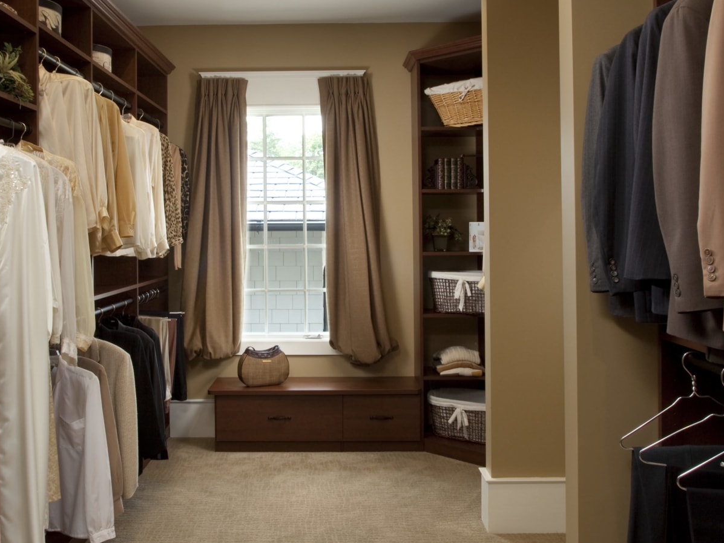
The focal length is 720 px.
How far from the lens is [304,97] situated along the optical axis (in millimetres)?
4779

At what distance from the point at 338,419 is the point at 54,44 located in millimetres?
2596

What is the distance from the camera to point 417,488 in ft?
12.3

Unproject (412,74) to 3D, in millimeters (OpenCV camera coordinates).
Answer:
(304, -1215, 4396)

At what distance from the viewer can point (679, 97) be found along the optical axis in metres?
1.55

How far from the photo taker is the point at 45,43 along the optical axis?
2.98m

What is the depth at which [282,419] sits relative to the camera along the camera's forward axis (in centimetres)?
437

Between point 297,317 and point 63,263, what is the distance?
2.62 m

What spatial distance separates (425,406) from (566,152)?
8.60 feet

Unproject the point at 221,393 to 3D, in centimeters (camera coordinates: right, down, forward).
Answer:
(-85, 73, 433)

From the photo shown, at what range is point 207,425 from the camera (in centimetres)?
475

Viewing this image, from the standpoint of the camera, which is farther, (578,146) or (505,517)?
(505,517)

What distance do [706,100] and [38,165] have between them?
1931 millimetres

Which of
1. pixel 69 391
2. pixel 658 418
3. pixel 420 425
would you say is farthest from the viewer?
pixel 420 425

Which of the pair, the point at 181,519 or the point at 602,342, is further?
the point at 181,519

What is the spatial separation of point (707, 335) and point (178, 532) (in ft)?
7.95

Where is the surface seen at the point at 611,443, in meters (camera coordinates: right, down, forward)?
(0.69, 0.48, 2.08)

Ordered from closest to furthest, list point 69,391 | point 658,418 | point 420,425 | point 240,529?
1. point 658,418
2. point 69,391
3. point 240,529
4. point 420,425

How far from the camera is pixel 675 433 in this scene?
1810 millimetres

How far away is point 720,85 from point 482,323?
325 centimetres

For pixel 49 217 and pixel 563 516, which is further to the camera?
pixel 563 516

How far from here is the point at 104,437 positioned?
2.63 metres

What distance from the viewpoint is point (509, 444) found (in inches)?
131
